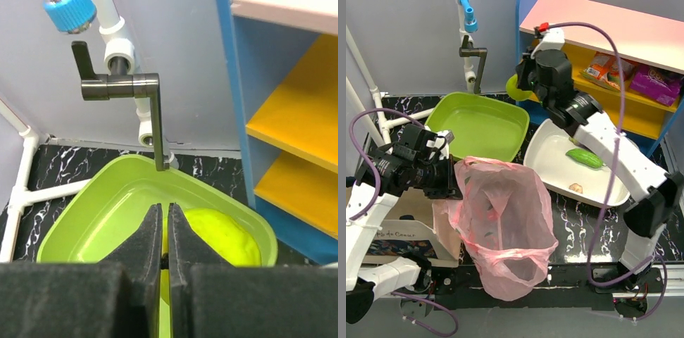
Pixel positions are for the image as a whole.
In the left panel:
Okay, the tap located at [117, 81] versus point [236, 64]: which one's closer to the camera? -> point [236, 64]
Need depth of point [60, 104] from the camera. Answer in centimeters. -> 67.4 cm
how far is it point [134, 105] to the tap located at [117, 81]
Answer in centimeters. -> 26.2 cm
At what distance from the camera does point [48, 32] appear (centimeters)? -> 50.5 cm
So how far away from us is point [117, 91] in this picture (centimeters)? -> 34.2 cm
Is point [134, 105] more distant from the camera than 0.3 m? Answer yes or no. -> yes
